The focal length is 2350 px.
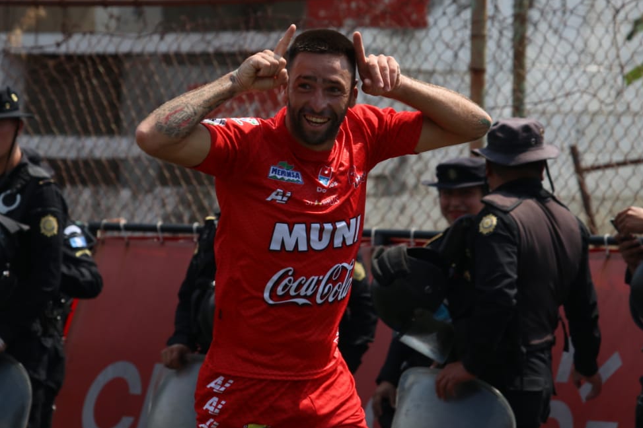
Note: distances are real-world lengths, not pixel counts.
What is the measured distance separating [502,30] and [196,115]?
5891 millimetres

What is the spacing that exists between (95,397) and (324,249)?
587 cm

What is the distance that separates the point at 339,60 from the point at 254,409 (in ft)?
3.84

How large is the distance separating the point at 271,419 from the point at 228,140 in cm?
92

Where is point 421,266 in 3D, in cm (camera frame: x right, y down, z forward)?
(43, 22, 1003)

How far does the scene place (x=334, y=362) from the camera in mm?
8044

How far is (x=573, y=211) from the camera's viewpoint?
16.0 m

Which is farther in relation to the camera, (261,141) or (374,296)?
(374,296)

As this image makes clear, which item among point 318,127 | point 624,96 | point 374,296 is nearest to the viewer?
point 318,127

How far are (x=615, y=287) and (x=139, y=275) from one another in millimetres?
3393

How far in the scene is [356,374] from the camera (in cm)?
1219

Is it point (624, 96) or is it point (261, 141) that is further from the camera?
point (624, 96)

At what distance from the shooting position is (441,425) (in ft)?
31.9

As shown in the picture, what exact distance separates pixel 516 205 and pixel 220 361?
95.5 inches

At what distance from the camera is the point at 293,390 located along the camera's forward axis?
7748 millimetres

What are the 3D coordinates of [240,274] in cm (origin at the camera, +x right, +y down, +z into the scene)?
(-27, 20, 770)

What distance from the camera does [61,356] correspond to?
39.0 ft

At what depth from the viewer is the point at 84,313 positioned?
1396 cm

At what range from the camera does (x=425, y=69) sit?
54.8ft

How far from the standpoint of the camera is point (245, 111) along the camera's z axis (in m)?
15.8

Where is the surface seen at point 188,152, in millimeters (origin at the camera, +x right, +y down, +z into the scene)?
(-419, -192, 7388)

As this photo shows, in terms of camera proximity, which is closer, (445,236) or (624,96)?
(445,236)

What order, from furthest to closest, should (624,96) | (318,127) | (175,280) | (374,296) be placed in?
(624,96), (175,280), (374,296), (318,127)
